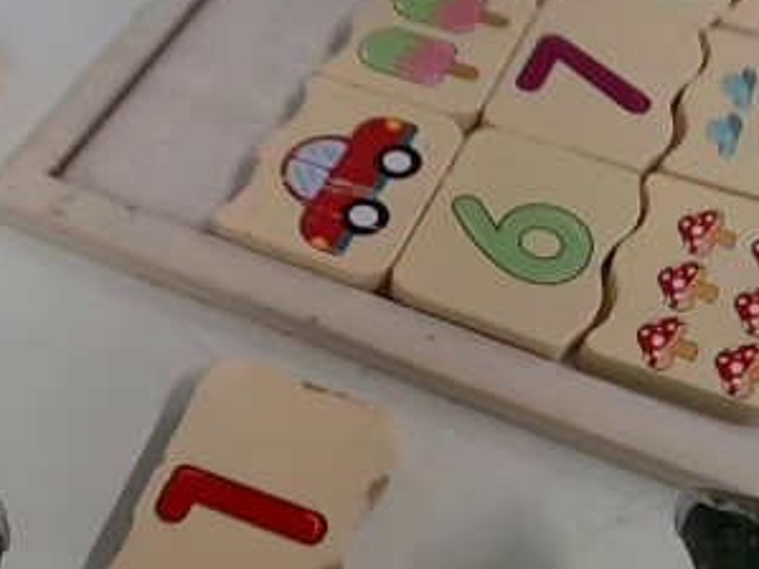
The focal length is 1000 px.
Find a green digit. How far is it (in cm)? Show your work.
Location: (508, 237)
Edges: (470, 236), (593, 250)
Size in pixels = √((593 − 470)² + (250 − 236)²) = 124 px
Physical size ≈ 1.8 cm
Distance from the camera = focal length × physical size ÷ size in pixels = 1000 × 1.8 ÷ 124 = 14.5 cm
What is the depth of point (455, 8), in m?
0.169
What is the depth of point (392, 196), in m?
0.148
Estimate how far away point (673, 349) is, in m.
0.132
